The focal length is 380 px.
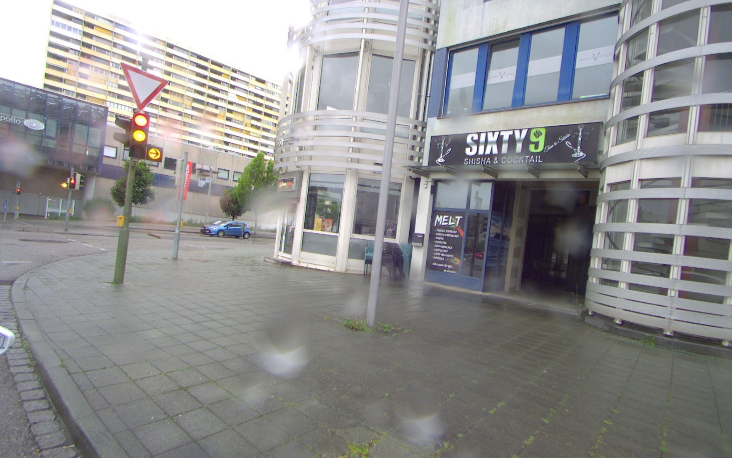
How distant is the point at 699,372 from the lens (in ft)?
16.2

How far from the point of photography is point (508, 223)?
37.9 ft

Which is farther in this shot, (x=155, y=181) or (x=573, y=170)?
(x=155, y=181)

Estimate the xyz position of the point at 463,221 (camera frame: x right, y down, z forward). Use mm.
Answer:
(2817, -496, 11056)

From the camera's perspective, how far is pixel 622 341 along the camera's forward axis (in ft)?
20.9

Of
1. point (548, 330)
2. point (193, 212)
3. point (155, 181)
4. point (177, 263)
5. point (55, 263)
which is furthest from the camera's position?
point (193, 212)

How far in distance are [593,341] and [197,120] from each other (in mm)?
8216

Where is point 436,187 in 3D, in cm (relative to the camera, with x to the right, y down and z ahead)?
(214, -156, 1171)

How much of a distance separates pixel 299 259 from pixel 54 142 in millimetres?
40172

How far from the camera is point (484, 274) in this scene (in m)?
10.6

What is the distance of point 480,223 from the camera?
1072 cm

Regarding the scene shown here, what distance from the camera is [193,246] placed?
1917cm

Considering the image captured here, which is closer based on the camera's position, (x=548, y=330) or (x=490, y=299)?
(x=548, y=330)

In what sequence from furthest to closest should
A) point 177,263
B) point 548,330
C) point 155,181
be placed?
point 155,181 → point 177,263 → point 548,330

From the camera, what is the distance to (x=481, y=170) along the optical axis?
34.6ft

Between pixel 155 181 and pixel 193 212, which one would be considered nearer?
pixel 155 181

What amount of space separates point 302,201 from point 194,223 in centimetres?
3771

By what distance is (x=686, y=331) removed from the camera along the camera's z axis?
19.7ft

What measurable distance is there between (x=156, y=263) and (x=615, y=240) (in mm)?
11747

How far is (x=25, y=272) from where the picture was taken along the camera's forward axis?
7442mm

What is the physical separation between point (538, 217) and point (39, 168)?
52672mm

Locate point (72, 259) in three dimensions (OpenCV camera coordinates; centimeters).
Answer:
(-777, 51, 991)

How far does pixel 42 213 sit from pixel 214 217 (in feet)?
64.2
